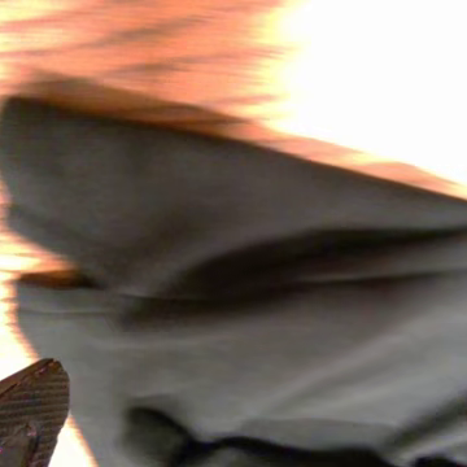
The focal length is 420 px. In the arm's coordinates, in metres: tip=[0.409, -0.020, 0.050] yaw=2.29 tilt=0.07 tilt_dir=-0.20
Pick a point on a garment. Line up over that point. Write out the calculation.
Garment: pixel (300, 299)
Where the gripper would land: (278, 254)
Error right in the picture ≈ 0.008 m
Error up in the picture ≈ -0.018 m
Picture right, in the arm's axes = (cos(yaw), sin(yaw)) = (cos(2.29), sin(2.29)) = (-0.659, 0.752)
Picture up, in the arm's axes = (-sin(yaw), cos(yaw)) = (-0.752, -0.659)
Move = error right * picture right + error up * picture up = 0.008 * (-0.659, 0.752) + (-0.018) * (-0.752, -0.659) = (0.008, 0.018) m
Goal = tip + move = (0.409, -0.020) + (0.008, 0.018) = (0.417, -0.002) m
Length of the move = sqrt(0.008^2 + 0.018^2) = 0.01970 m
Already lined up (within 0.02 m)? 0.01970 < 0.02, so yes
